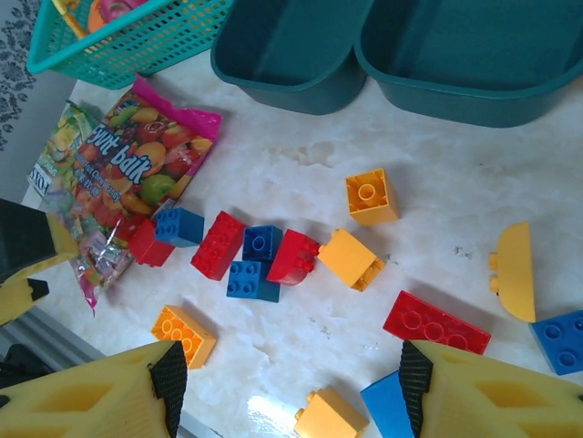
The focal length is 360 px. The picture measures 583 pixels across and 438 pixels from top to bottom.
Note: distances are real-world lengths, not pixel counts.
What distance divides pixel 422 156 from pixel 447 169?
2.4 cm

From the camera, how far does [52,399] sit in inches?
2.54

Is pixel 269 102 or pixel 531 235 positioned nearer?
pixel 531 235

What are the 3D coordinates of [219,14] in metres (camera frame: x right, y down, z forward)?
(-0.084, -0.241, 0.412)

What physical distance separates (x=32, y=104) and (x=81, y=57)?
0.828ft

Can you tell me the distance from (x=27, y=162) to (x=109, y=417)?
2.447ft

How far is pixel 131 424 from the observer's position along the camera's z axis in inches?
2.54

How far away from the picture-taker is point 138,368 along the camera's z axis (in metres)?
0.074

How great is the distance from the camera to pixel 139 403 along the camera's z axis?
6.8 cm

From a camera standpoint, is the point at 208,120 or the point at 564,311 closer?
the point at 564,311

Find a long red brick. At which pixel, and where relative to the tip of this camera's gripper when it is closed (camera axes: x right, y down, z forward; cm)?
(435, 322), offset (9.9, 3.4, 15.4)

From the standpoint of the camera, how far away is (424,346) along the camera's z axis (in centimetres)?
8.4

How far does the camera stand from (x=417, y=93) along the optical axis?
26.3 centimetres

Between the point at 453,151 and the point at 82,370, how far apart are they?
29.9 cm

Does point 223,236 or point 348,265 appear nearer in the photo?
point 348,265

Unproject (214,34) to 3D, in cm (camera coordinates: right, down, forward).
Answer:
(-9.7, -23.8, 45.0)

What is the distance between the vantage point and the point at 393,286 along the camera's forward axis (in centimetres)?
28.8

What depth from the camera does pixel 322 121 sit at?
364 millimetres
